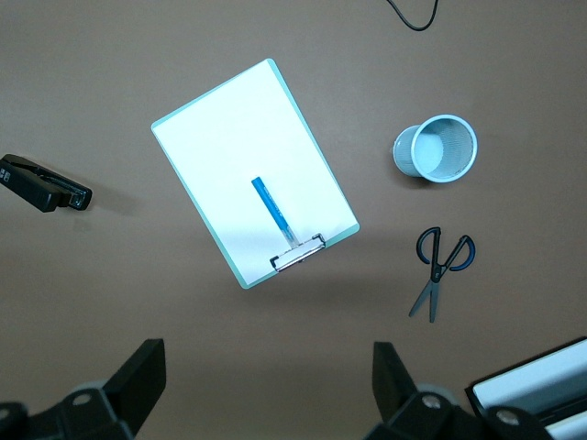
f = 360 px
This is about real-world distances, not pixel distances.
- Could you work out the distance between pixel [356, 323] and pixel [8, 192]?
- 0.617 m
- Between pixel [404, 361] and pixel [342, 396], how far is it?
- 0.124 m
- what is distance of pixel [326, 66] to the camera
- 0.551 m
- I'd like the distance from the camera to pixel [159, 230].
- 0.586 m
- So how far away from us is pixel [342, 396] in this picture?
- 0.622 m
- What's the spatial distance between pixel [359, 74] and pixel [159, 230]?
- 0.408 m
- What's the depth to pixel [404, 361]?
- 0.613 m
